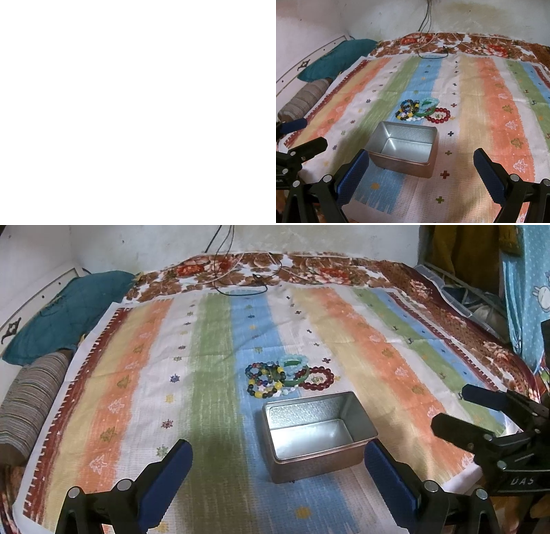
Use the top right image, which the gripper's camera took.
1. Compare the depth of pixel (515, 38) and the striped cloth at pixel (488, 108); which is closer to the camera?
The striped cloth at pixel (488, 108)
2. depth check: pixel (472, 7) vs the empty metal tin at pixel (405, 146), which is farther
Pixel (472, 7)
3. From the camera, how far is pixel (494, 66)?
56.7 cm
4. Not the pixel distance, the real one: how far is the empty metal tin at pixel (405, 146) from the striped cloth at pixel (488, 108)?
28.0 cm
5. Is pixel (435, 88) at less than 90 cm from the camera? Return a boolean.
True
